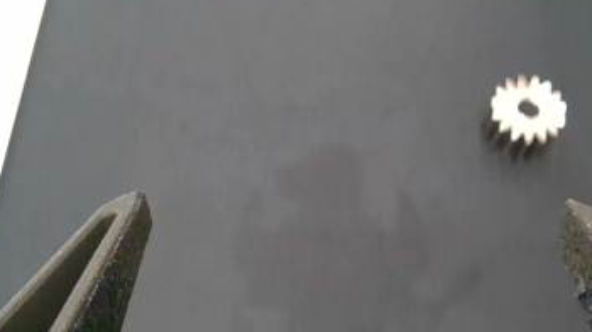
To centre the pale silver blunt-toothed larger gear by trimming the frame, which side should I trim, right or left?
Left
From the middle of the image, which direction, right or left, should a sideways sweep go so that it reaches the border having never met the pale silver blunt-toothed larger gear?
Left
